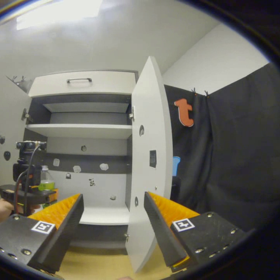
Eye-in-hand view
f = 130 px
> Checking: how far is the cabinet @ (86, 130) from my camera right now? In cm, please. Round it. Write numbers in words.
Forty-nine centimetres.
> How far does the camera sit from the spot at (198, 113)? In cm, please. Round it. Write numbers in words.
One hundred seven centimetres.
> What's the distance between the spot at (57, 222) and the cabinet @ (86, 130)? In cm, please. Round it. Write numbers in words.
Forty-seven centimetres.
